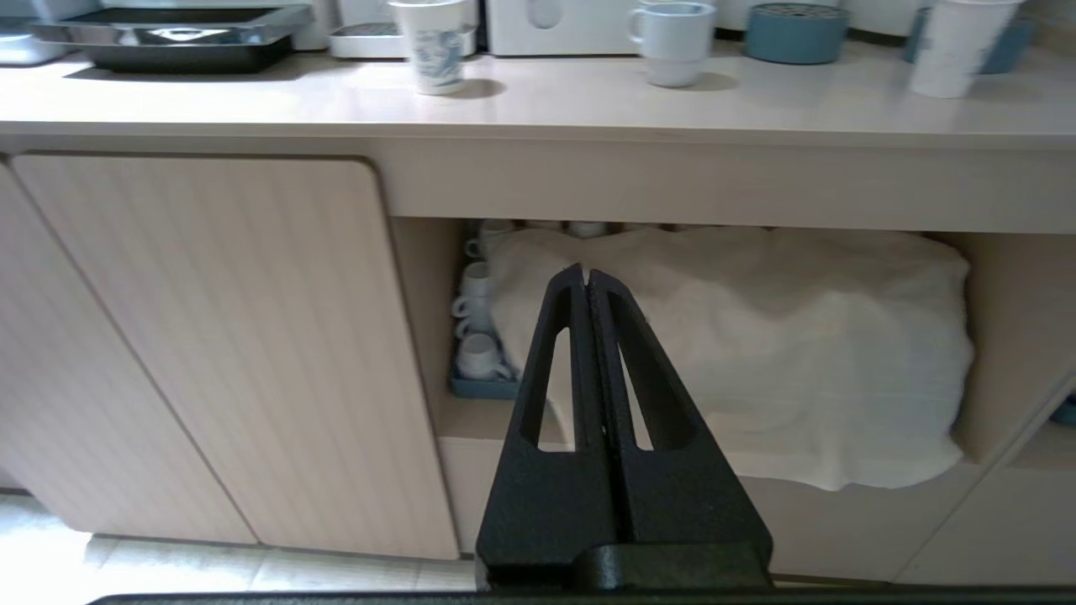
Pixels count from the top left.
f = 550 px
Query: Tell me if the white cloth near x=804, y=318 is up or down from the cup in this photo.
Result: Down
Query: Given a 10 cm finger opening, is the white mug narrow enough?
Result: Yes
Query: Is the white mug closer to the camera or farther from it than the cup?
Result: Farther
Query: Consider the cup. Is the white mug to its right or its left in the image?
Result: Left
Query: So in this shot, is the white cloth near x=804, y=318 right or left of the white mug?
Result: Right
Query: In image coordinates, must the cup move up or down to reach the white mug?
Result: Down
